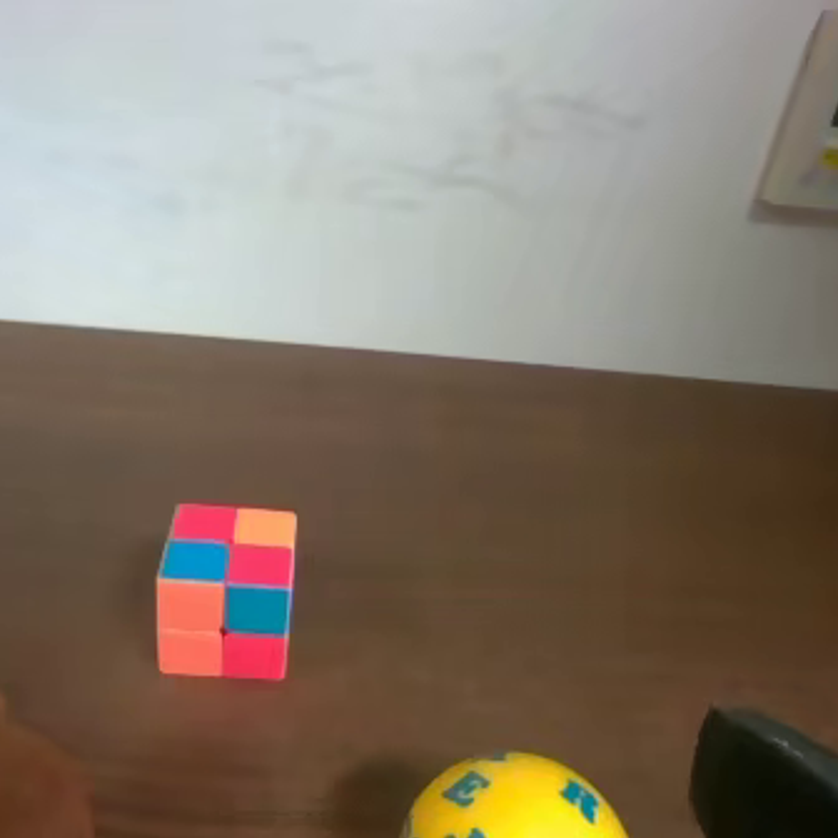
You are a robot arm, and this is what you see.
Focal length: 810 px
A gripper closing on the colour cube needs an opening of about 5.0 cm.
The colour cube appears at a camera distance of 30.6 cm.
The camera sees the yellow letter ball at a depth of 20.6 cm.
